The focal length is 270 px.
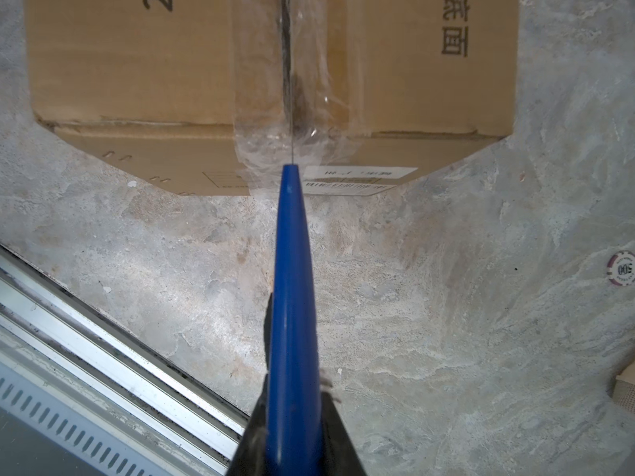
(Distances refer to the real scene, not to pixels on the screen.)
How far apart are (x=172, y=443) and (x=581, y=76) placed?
0.62 m

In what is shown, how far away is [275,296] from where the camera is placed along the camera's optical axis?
2.69 inches

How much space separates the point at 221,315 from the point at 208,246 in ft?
0.24

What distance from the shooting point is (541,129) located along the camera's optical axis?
0.35 metres

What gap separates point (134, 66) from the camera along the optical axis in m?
0.10

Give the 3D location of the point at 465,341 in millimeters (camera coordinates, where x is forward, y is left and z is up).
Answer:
(341, -178, -120)

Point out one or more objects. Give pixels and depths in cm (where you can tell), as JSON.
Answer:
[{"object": "rail", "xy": [95, 329], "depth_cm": 26.1}, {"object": "cutter", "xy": [293, 288]}]

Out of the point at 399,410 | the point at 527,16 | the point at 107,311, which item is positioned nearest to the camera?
the point at 107,311

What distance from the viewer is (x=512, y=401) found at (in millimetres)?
353

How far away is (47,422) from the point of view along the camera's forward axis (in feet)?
0.82

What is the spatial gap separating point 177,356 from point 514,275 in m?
0.41

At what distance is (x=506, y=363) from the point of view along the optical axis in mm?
351

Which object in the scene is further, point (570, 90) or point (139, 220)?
point (570, 90)

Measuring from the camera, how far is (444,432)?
1.108 feet

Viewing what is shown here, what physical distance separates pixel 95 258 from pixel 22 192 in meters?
0.10

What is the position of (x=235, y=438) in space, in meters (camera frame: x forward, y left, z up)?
(0.291, 0.097, -0.220)

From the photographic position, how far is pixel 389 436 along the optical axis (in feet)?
1.07

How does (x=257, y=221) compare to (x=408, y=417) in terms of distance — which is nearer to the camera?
(x=257, y=221)
